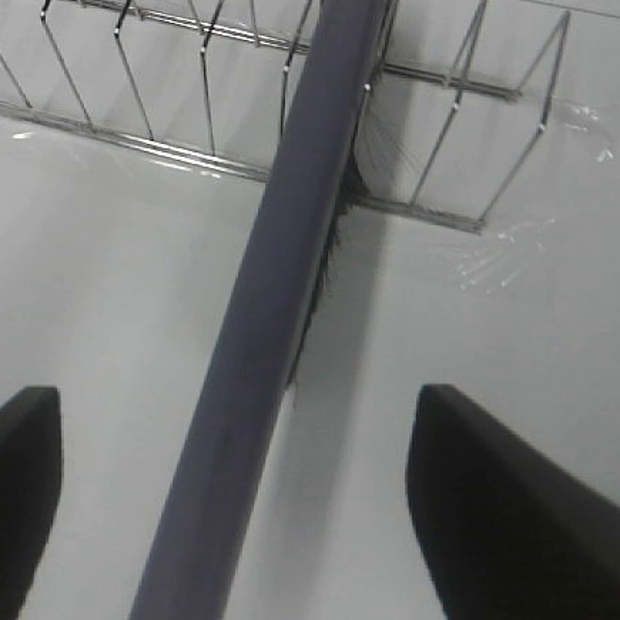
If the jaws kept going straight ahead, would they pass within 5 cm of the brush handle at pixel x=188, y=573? no
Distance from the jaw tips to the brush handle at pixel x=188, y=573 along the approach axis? 2.9 in
